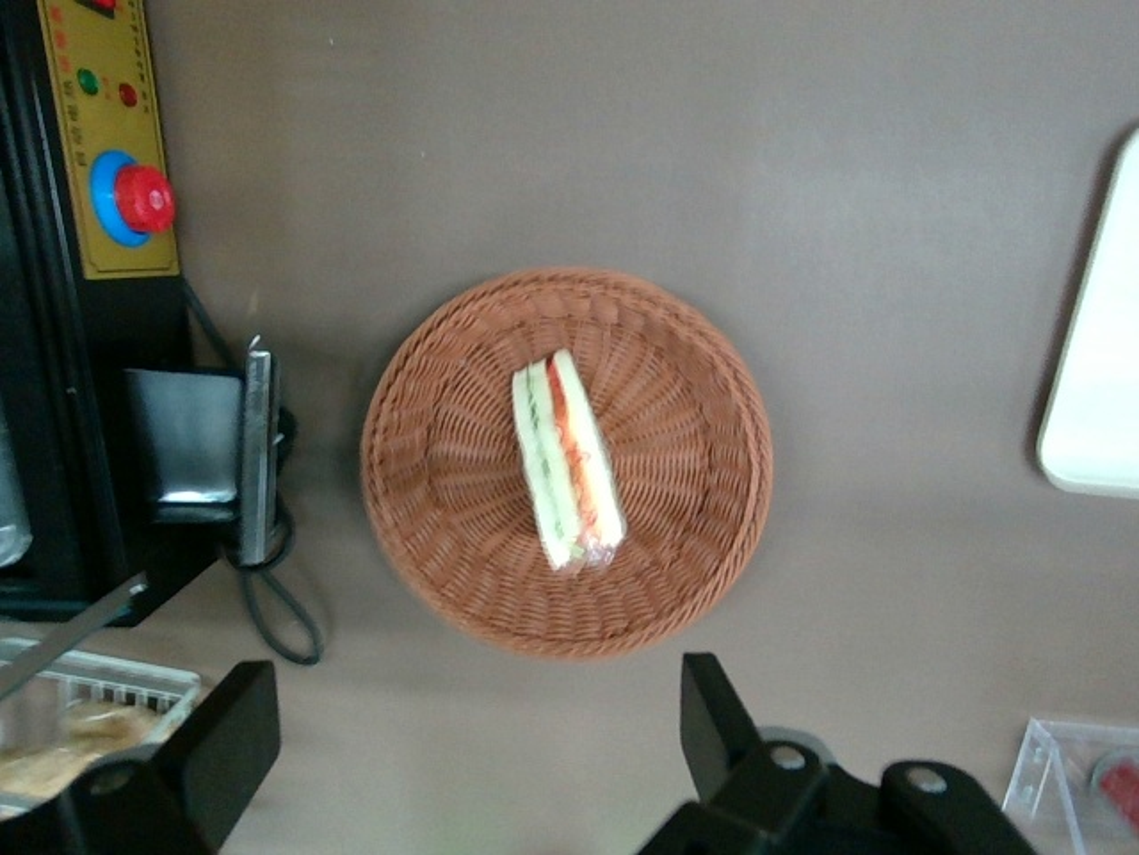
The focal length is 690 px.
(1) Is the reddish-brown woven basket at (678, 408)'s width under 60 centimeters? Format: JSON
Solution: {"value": true}
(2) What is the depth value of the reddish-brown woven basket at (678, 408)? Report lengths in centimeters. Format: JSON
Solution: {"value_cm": 52}
